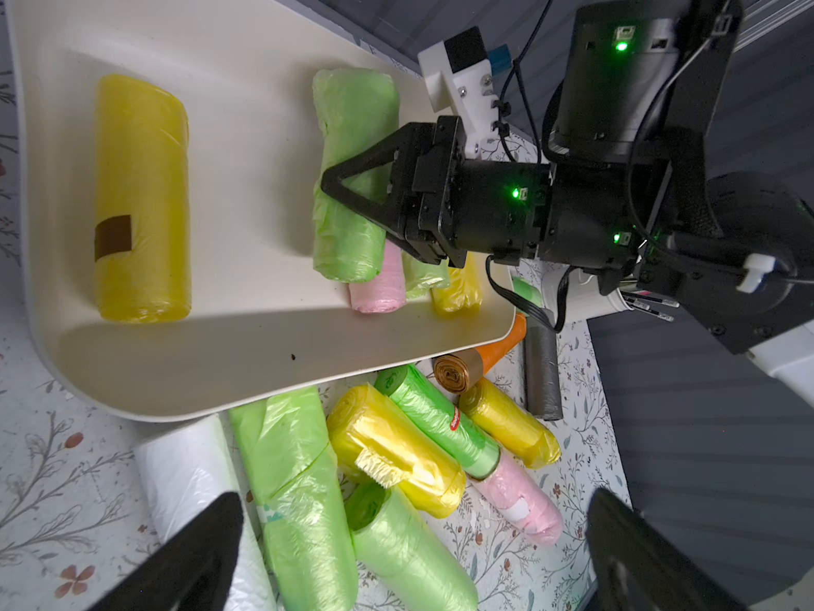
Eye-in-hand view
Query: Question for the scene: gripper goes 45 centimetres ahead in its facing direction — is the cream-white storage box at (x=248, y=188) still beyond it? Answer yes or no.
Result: no
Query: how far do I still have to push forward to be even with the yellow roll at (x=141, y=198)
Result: around 134 millimetres
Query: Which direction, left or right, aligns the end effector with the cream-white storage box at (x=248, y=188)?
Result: left
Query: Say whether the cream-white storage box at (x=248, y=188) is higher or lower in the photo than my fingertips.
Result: higher
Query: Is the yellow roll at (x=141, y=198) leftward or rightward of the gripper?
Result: left
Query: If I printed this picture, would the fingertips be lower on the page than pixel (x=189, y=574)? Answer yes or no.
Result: no
